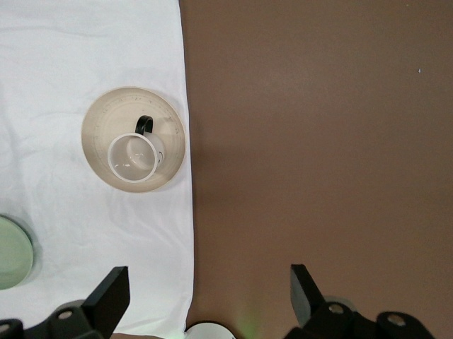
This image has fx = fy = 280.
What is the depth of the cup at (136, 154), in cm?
54.6
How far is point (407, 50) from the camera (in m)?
0.55
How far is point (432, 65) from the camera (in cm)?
54.9
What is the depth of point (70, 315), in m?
0.10
